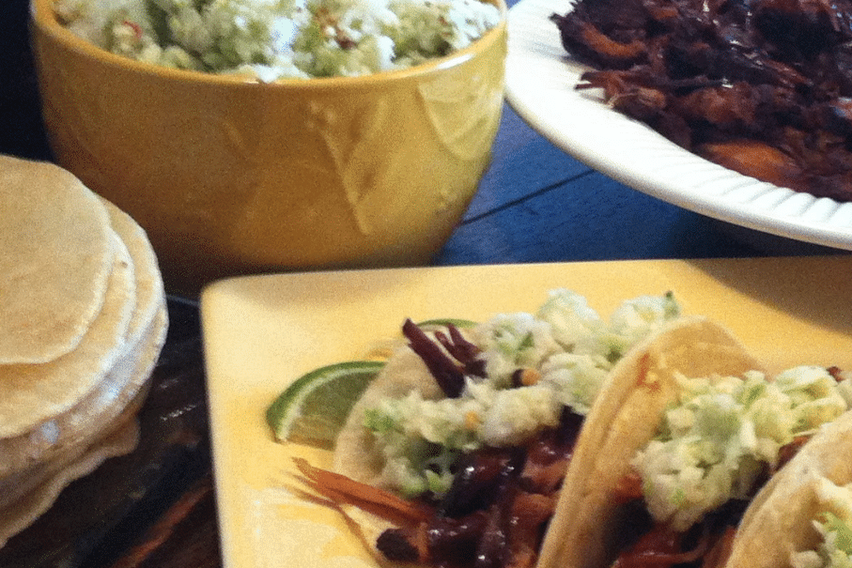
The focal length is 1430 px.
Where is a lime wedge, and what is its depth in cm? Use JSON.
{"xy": [319, 403], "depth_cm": 42.4}
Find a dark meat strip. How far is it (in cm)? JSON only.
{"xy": [444, 357], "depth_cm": 43.6}
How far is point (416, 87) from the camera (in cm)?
44.6
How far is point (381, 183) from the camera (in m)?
0.459
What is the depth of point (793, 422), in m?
0.394
